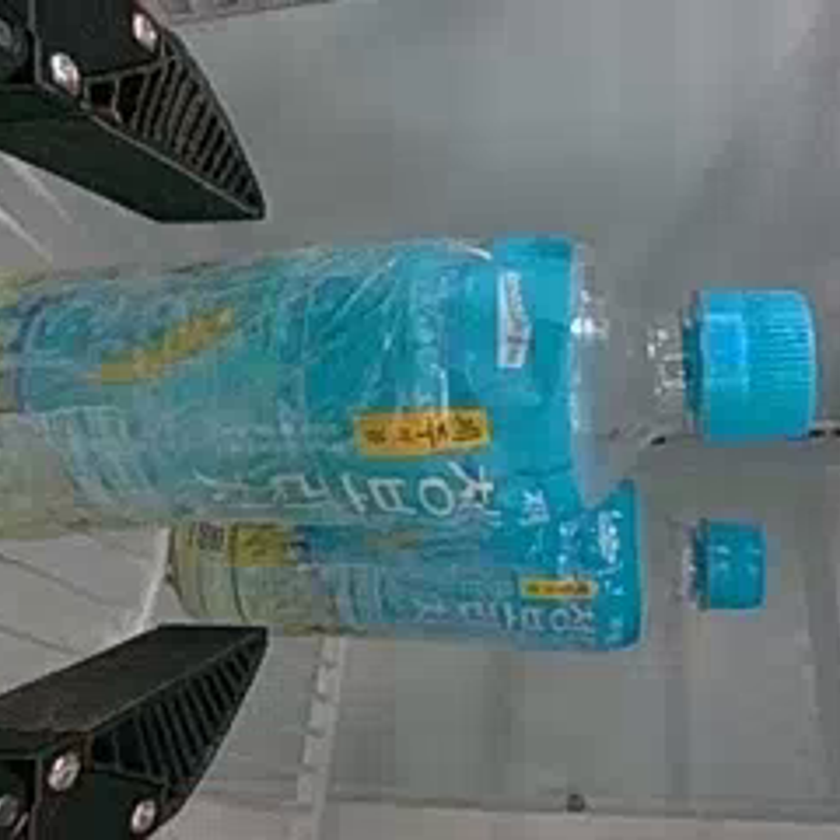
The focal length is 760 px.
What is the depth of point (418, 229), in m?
0.294
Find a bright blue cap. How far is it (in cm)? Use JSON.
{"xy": [750, 341], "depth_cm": 14.3}
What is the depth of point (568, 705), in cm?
39.6
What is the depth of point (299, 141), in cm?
25.9
